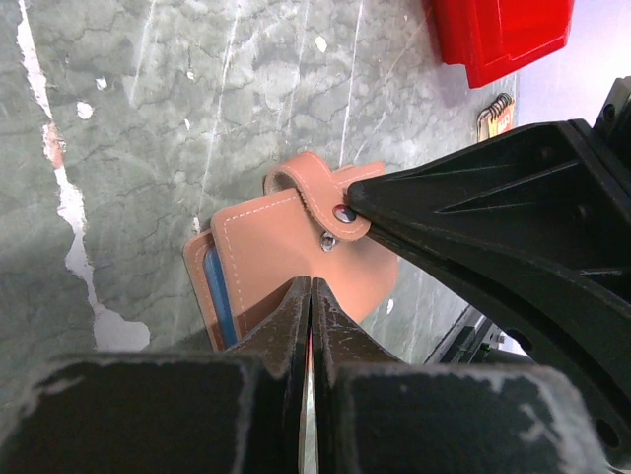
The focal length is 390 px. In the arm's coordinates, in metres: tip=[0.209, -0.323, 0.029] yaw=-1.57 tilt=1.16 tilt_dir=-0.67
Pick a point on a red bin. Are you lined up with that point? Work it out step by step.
Red bin: pixel (494, 37)
Going straight down, the gripper lands at: (317, 288)
Offset right in the image: about 0.161 m
Offset up in the image: about 0.145 m
Image right, in the arm's axes = (cos(yaw), sin(yaw)) = (cos(-1.57), sin(-1.57)) = (0.001, -1.000)
Image up, in the arm's axes = (-sin(yaw), cos(yaw)) = (1.000, 0.001)
Move = offset right * image right + offset up * image up = 0.161 * (0.001, -1.000) + 0.145 * (1.000, 0.001) = (0.145, -0.161) m
Target = tip + move = (0.209, -0.323) + (0.145, -0.161) = (0.354, -0.484) m
Length of the move = sqrt(0.145^2 + (-0.161)^2) = 0.217 m
Lined up (within 0.02 m)? 0.217 >= 0.02, so no
